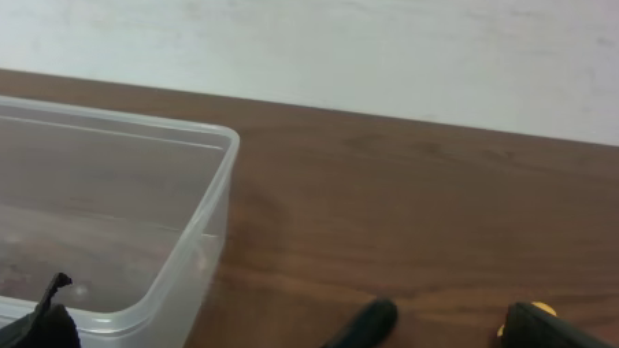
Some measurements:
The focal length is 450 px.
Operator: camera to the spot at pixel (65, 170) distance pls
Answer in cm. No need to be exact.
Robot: 34 cm
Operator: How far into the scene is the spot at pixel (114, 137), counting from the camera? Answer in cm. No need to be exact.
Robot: 32 cm
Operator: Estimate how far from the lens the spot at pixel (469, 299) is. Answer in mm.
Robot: 340 mm
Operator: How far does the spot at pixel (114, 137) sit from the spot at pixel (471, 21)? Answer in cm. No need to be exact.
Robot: 42 cm
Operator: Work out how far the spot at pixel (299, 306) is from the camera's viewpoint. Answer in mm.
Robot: 316 mm
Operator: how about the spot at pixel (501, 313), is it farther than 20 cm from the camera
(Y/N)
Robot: Y
